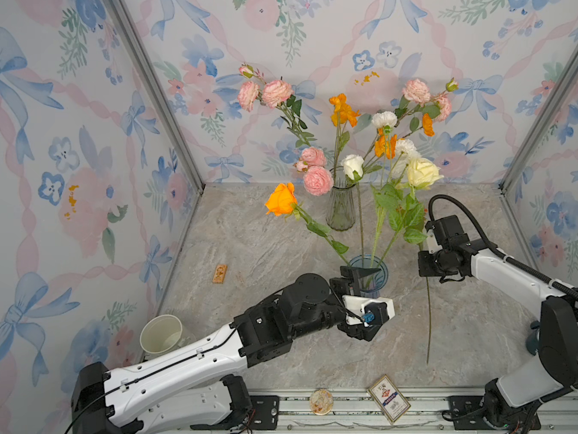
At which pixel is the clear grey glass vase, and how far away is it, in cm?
(340, 210), 102.7 cm
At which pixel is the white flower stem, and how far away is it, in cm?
(399, 152), 76.9 cm
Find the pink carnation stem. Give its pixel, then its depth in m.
(318, 180), 0.776 m
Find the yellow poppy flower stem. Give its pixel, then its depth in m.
(342, 114), 0.863 m
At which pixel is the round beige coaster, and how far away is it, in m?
(321, 401), 0.775 m
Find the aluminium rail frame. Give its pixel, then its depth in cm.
(438, 423), 74.6 cm
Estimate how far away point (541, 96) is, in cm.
98.9
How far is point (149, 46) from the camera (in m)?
0.872
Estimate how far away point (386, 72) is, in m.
0.935
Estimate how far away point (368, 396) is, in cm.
78.4
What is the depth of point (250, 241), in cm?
106.9
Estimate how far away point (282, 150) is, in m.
1.147
